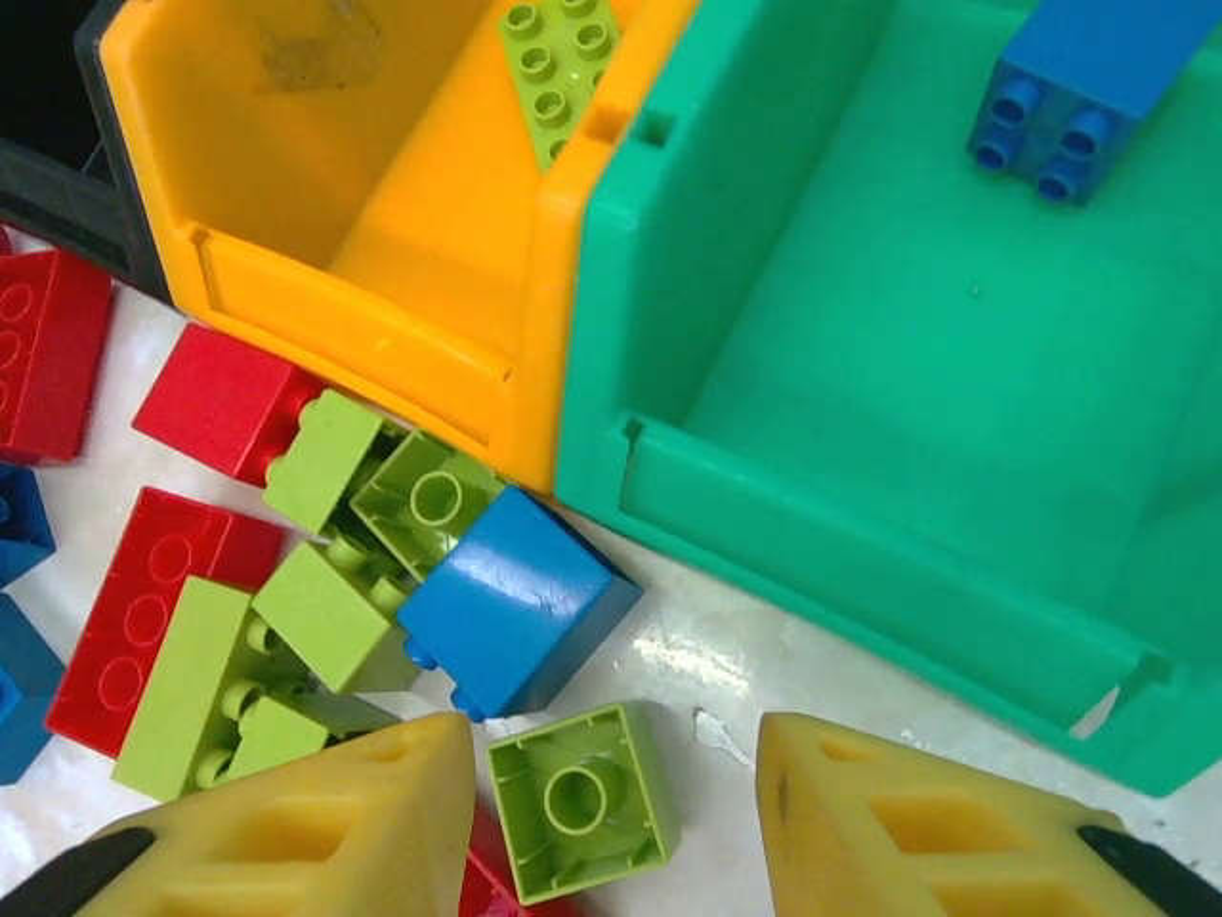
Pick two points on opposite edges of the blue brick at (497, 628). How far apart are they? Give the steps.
True span ≈ 4.0 cm
Edge pixels: (453, 679), (578, 535)
Span in pixels = √((578 − 453)² + (679 − 535)²) = 191 px
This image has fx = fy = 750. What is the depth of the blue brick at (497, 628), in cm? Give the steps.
Distance from the camera = focal length × true span ÷ span in pixels = 750 × 4.0 ÷ 191 = 15.7 cm
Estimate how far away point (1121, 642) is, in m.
0.119
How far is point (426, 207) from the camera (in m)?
0.223
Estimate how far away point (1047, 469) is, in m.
0.164
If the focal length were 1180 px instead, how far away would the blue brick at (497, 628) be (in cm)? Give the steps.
Distance from the camera = focal length × true span ÷ span in pixels = 1180 × 4.0 ÷ 191 = 24.7 cm
